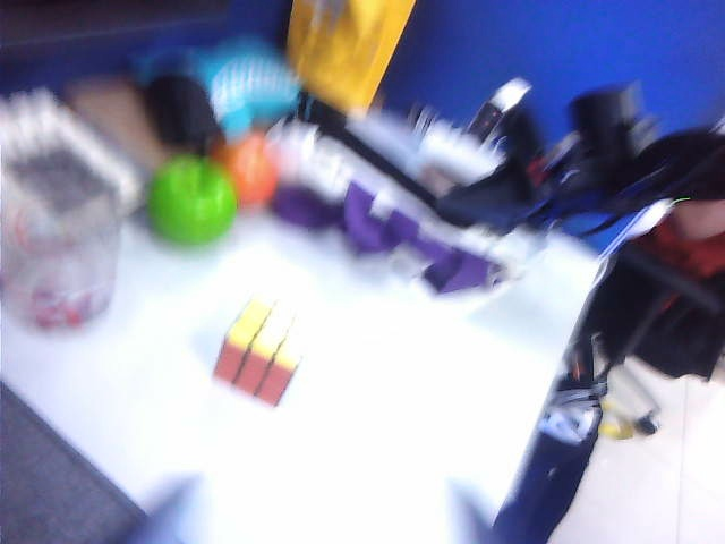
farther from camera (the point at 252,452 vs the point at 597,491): The point at 597,491.
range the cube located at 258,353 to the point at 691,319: 44.1 inches.
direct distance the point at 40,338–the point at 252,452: 6.9 inches.
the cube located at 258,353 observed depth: 14.6 inches.
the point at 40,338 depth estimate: 14.8 inches.
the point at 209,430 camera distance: 14.8 inches.
